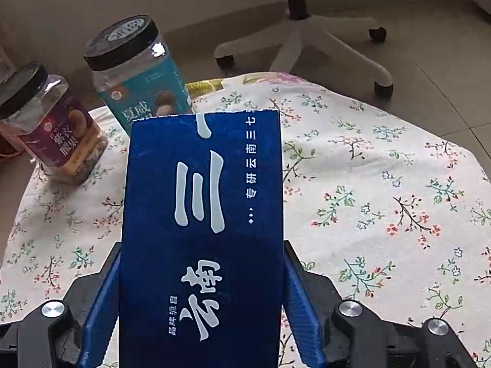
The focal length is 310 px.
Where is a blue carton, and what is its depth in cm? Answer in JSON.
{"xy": [202, 219], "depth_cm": 10.4}
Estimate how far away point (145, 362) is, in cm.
9.3
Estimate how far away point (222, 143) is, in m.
0.110
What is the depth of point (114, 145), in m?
0.457
